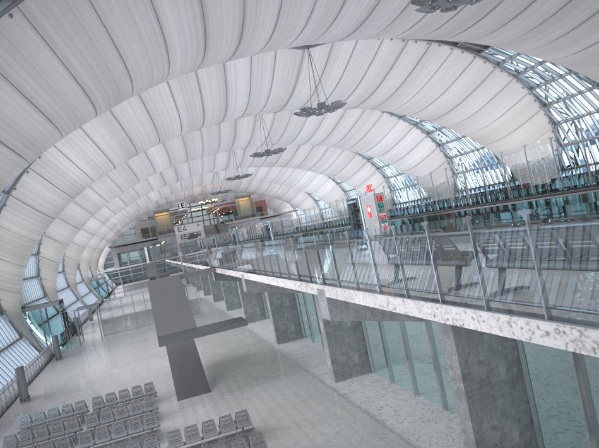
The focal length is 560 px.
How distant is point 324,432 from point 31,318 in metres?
37.1

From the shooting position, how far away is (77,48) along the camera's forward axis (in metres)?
23.1

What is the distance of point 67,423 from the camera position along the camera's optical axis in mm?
21243

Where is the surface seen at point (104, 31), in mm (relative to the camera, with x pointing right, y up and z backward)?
(-8106, 8029, -23224)

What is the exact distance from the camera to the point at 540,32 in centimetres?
3499

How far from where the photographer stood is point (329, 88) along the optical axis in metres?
47.5

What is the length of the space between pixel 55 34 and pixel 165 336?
505 inches

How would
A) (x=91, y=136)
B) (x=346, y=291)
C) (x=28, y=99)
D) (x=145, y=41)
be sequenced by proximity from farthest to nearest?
(x=91, y=136) → (x=145, y=41) → (x=28, y=99) → (x=346, y=291)

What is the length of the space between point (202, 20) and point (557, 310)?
24.1 m

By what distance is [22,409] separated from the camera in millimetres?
28127

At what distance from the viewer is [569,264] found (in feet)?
15.7

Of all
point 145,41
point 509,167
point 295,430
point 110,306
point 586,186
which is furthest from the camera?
point 110,306

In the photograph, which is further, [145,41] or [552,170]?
[145,41]

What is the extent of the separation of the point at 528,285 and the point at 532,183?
31.9ft

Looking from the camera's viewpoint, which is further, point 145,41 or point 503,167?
point 145,41

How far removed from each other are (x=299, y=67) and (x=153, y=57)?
1906 centimetres

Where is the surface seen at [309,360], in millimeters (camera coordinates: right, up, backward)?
(480, -6486, -26591)

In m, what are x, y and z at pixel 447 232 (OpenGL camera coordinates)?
(1.75, -0.10, -6.59)

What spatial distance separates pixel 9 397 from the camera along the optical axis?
30.5 m

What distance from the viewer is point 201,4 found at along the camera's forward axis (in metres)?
24.7

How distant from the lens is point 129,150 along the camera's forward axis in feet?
146

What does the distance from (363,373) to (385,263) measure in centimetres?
1510

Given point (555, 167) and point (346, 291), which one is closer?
point (346, 291)
